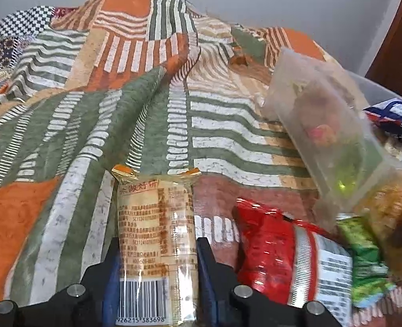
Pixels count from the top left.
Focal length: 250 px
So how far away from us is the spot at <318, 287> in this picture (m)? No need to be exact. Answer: Maybe 0.11 m.
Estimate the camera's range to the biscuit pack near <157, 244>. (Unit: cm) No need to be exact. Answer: The depth is 10 cm.
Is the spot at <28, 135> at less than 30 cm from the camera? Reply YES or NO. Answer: YES
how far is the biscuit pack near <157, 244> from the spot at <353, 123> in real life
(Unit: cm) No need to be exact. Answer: About 14 cm, straight-line.
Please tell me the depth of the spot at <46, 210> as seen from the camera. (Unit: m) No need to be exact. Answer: The spot at <46, 210> sits about 0.10 m away.
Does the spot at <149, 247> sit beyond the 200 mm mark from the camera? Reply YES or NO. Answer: NO
